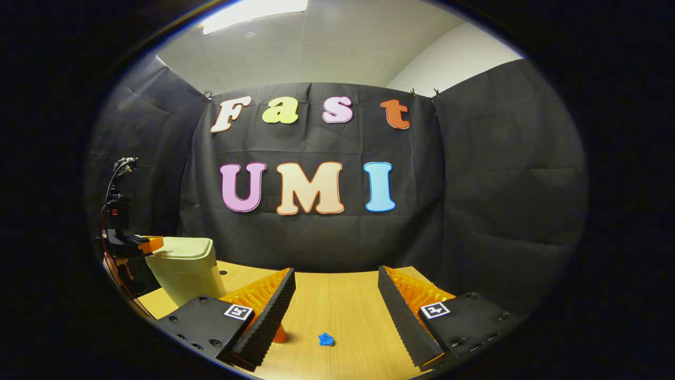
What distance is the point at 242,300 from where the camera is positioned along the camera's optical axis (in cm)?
8.6

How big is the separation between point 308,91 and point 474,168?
3.790ft

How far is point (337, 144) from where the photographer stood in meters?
0.905

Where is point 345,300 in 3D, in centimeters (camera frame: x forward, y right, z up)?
(54.6, 4.8, -38.8)

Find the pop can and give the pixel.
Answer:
(280, 334)

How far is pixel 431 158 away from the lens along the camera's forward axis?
913 millimetres

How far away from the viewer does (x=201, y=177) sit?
82.9 cm

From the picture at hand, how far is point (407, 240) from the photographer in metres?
0.878

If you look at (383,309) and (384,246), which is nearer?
(383,309)

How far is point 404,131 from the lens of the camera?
934 millimetres

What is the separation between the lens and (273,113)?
90.6cm

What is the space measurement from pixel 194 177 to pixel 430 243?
151.9cm

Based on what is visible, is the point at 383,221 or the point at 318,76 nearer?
the point at 383,221

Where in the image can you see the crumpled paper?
[325,339]

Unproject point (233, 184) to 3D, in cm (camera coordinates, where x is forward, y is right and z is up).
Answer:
(85.7, -55.3, 14.1)

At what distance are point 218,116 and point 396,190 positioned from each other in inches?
50.23

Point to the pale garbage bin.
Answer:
[185,272]

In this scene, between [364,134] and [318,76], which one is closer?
[364,134]

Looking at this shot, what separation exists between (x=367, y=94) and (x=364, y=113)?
237mm

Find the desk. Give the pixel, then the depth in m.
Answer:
[337,295], 0.580 m

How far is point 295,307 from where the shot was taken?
0.489 metres
